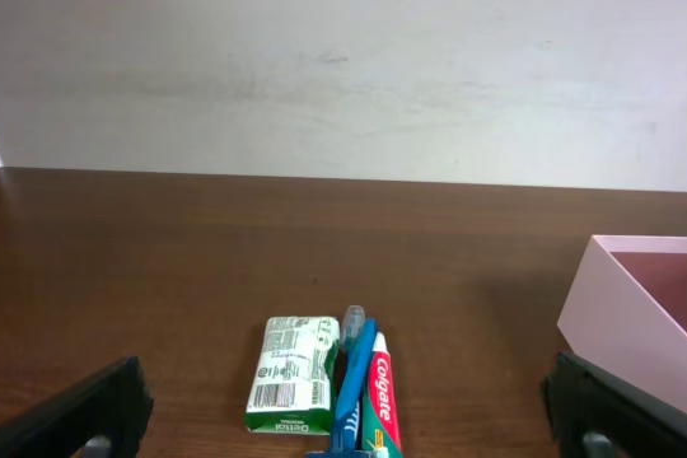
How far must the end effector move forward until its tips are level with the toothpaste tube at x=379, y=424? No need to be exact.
10 cm
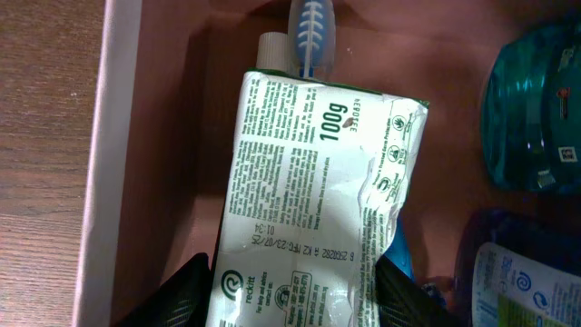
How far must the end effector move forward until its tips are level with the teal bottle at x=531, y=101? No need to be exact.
6 cm
